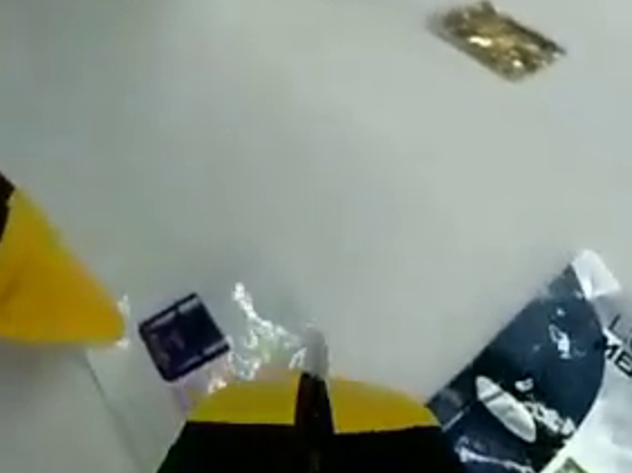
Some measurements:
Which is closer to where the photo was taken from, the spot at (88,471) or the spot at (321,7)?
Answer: The spot at (88,471).
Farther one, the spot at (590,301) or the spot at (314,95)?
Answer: The spot at (314,95).
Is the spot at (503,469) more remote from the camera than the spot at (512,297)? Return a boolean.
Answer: False
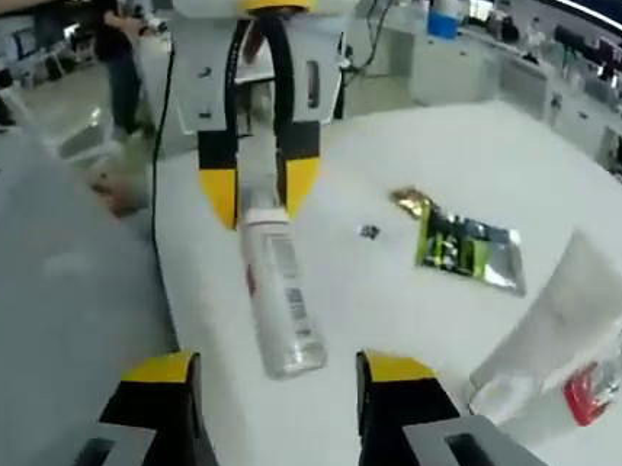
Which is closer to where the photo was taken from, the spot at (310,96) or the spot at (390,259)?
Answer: The spot at (310,96).
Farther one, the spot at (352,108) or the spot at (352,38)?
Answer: The spot at (352,38).
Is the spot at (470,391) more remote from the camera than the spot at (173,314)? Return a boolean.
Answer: False
